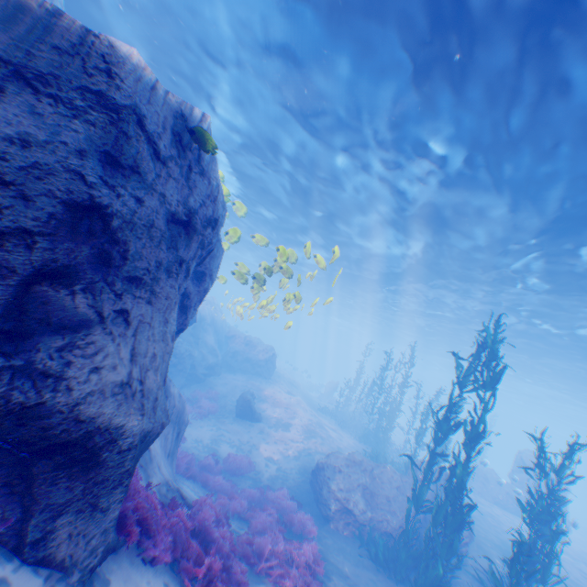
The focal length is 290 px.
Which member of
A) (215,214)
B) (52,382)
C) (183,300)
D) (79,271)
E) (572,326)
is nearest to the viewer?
(52,382)

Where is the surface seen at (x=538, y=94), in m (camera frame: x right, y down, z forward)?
(6.63, -5.36, 7.93)

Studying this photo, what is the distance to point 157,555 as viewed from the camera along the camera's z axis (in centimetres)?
459

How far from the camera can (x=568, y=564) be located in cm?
1462

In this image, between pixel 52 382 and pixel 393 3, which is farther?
pixel 393 3

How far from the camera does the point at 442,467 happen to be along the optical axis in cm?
959

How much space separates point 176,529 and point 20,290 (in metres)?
4.79

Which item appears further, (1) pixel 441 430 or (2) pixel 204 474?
(2) pixel 204 474

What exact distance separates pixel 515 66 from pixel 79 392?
38.2 ft

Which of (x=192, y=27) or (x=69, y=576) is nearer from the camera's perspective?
(x=69, y=576)

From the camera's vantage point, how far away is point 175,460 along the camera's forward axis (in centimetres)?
917

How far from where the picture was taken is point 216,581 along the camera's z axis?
201 inches

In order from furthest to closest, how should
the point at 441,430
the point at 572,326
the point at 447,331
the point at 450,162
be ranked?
1. the point at 447,331
2. the point at 572,326
3. the point at 450,162
4. the point at 441,430

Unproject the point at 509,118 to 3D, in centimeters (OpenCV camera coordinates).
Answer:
(649, -525, 882)

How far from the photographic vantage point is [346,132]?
1203cm

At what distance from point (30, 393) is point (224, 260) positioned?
155 ft

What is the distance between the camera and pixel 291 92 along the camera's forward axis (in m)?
11.3

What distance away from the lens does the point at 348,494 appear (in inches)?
458

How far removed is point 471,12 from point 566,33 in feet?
6.92

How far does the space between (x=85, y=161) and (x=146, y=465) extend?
6108 millimetres

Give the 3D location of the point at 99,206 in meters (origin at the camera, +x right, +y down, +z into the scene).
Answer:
(-2.49, -1.11, 3.77)

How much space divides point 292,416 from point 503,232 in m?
15.7

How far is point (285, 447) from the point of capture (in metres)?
16.0
